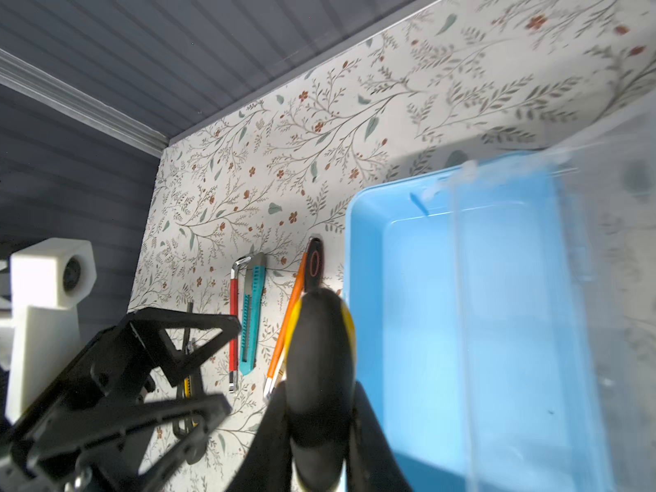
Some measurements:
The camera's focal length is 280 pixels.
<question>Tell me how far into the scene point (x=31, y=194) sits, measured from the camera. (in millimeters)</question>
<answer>about 554 mm</answer>
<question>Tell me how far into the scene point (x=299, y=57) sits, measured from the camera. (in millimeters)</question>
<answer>about 484 mm</answer>
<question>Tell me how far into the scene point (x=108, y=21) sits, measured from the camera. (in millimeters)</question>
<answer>about 438 mm</answer>
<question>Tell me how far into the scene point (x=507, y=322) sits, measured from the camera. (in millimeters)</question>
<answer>about 232 mm</answer>
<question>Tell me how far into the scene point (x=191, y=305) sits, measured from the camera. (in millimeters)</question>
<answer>about 500 mm</answer>
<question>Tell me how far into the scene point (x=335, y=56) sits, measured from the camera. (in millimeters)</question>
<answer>about 422 mm</answer>
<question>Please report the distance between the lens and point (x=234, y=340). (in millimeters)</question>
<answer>about 408 mm</answer>
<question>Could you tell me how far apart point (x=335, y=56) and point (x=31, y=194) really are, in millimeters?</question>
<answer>about 665 mm</answer>
